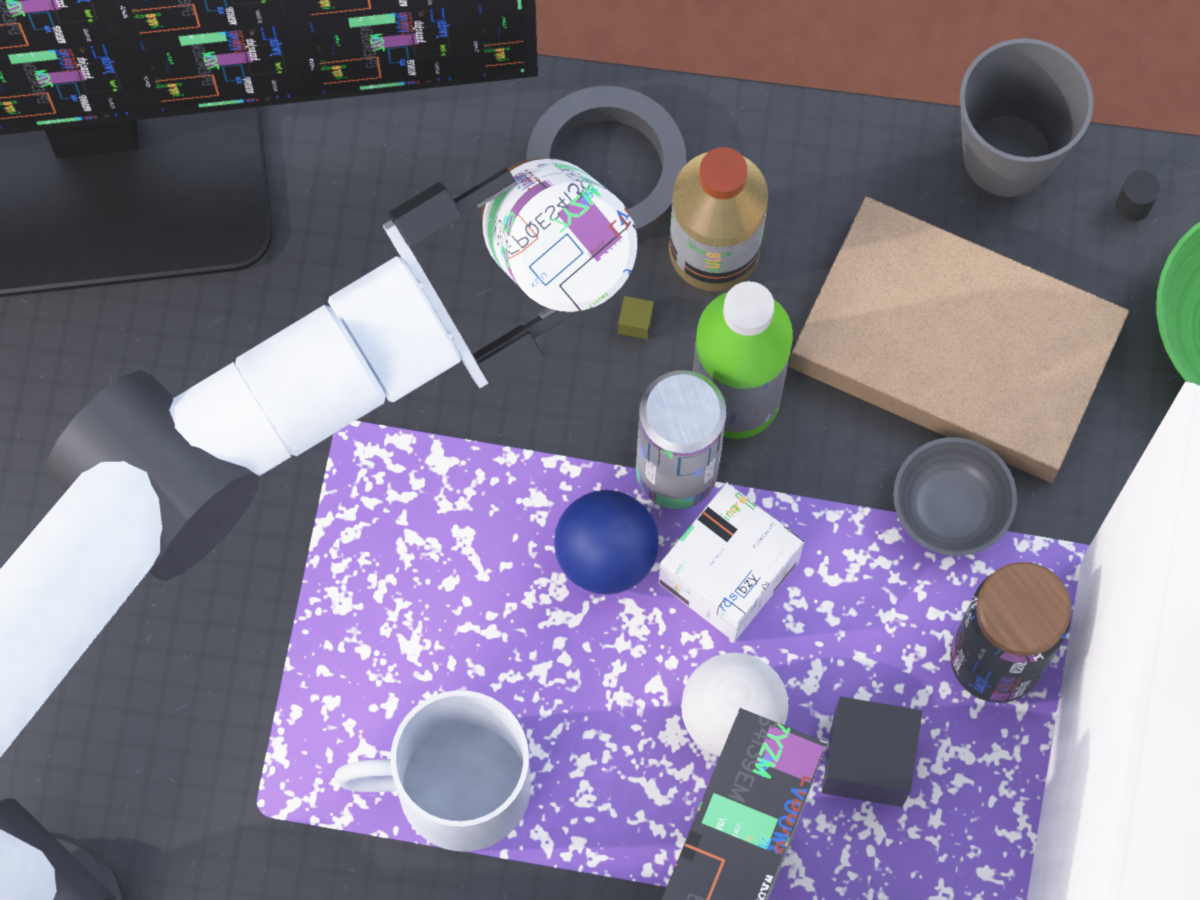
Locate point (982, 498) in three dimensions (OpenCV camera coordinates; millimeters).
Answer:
(248, 31, 2049)

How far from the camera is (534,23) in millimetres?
1974

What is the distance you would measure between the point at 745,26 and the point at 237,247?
114.8 centimetres

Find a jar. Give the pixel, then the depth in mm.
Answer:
[1010,632], 1885 mm

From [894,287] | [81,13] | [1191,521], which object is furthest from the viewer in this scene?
[894,287]

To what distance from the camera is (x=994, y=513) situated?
2.041 m

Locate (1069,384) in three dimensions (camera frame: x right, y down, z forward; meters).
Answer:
(0.304, -0.042, 2.044)

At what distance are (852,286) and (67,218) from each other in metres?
0.521

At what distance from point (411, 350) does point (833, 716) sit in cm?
42.4

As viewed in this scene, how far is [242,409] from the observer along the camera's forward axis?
172.0 centimetres

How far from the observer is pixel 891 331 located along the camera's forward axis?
80.88 inches

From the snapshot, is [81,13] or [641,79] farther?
[641,79]

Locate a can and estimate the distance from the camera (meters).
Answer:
(680, 439), 1.923 meters

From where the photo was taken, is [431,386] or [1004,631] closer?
[1004,631]

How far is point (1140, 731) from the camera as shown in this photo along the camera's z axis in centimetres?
163.4

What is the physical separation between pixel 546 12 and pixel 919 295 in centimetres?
115.7

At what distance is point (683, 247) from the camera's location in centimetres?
204.5

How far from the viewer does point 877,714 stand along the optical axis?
195.8cm

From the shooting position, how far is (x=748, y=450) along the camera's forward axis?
6.769ft
